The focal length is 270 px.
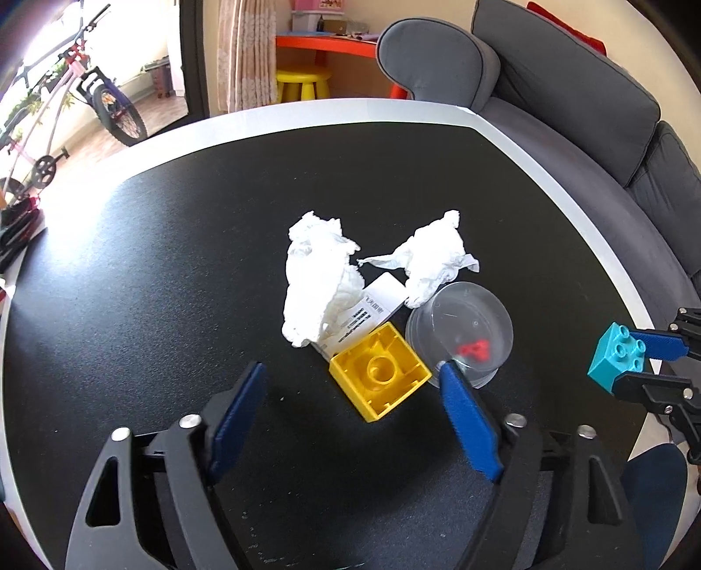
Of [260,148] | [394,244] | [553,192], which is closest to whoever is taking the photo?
[394,244]

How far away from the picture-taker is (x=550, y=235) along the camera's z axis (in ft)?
0.710

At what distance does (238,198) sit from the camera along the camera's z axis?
18.0 cm

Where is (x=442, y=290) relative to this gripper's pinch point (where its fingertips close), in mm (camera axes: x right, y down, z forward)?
(45, -38, 1)

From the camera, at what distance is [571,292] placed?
18.2cm

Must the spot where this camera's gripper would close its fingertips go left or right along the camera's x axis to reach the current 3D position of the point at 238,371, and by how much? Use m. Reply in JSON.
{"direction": "left", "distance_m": 0.057}

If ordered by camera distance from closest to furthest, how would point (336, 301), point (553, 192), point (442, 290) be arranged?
point (336, 301), point (442, 290), point (553, 192)

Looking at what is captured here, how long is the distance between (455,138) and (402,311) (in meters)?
0.276

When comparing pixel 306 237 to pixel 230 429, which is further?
pixel 306 237

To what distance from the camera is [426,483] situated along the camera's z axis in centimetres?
10.4

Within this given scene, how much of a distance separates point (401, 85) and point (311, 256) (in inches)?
21.64

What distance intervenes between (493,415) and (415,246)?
9.6 cm

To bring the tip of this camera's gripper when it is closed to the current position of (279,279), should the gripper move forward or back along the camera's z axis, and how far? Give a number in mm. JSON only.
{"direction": "forward", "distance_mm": 19}

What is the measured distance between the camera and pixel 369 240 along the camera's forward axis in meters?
0.173

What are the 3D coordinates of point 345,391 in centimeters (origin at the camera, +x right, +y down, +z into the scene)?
(-0.4, 4.2, 11.6)

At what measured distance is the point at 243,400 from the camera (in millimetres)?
87

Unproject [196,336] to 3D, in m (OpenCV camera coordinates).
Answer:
(-0.084, 0.021, 0.126)

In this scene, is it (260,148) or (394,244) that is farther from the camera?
(260,148)

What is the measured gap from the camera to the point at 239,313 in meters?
0.136

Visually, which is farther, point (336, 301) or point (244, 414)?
point (336, 301)

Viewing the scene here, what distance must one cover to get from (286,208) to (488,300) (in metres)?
0.144

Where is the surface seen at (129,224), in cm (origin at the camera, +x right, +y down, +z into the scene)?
(-18.3, -6.0, 15.7)

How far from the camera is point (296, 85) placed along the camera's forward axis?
3.061 ft

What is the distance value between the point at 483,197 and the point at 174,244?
0.262 m

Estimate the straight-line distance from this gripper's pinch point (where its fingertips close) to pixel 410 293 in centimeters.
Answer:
4.9

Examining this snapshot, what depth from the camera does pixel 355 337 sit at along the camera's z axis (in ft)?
0.421

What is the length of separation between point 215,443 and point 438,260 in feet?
0.419
